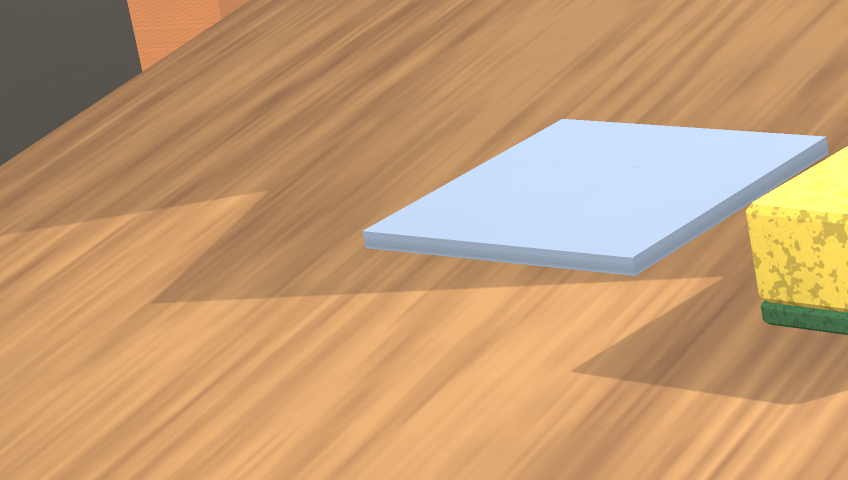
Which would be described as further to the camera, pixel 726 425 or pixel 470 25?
pixel 470 25

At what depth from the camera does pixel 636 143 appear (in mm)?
1048

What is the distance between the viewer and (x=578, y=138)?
1.06 m

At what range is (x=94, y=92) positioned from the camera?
436.1 cm

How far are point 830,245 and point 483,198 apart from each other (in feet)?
0.57

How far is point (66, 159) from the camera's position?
45.79 inches

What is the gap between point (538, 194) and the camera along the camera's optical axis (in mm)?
1018

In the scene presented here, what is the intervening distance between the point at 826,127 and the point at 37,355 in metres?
0.26

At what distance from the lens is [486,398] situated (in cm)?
88.5

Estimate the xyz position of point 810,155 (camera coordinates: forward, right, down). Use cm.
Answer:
(101.5, 11.6, -2.5)

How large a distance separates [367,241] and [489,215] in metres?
0.04

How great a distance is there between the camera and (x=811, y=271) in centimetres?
88.0

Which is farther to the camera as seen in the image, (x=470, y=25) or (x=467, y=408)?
(x=470, y=25)

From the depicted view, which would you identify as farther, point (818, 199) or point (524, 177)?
point (524, 177)

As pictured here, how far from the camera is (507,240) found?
0.98 m

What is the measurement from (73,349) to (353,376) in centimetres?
10.3

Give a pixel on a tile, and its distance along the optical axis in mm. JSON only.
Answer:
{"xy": [597, 195], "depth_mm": 1007}

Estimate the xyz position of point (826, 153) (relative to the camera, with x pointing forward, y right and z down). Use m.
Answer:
(1.021, 0.122, -0.026)
